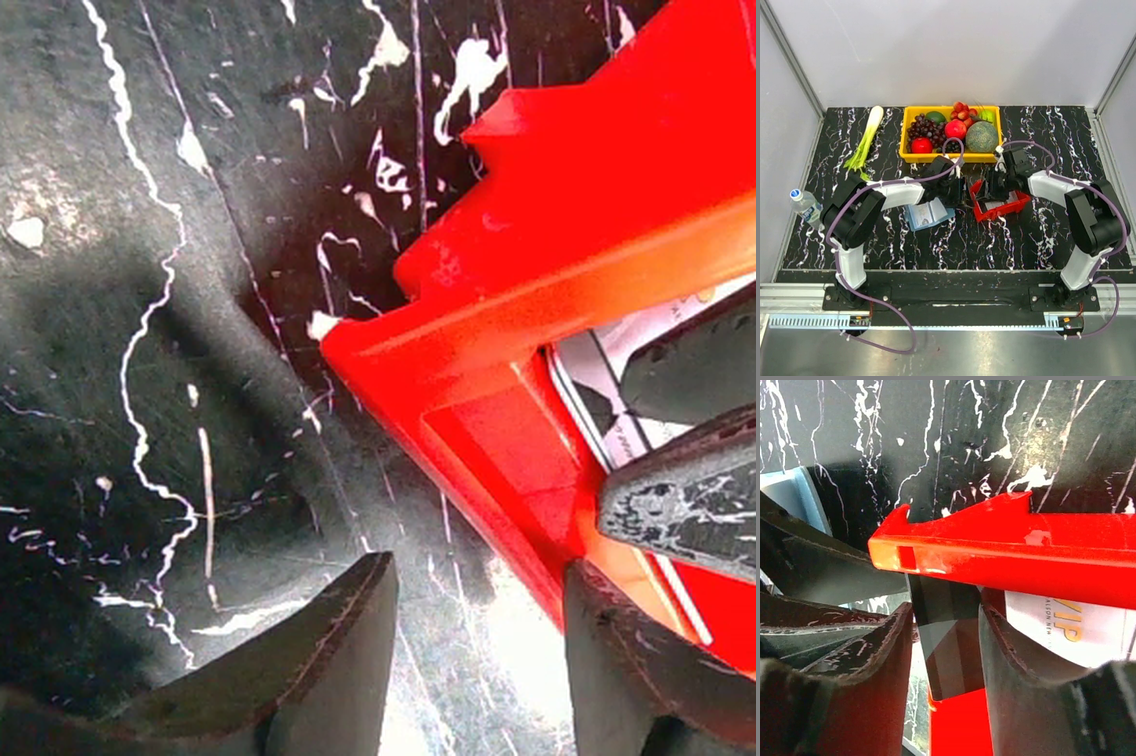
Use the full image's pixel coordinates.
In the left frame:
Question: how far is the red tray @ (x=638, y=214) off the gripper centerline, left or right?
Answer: It comes to 2.2 cm to the right.

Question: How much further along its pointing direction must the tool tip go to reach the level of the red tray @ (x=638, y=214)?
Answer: Still 0.7 cm.

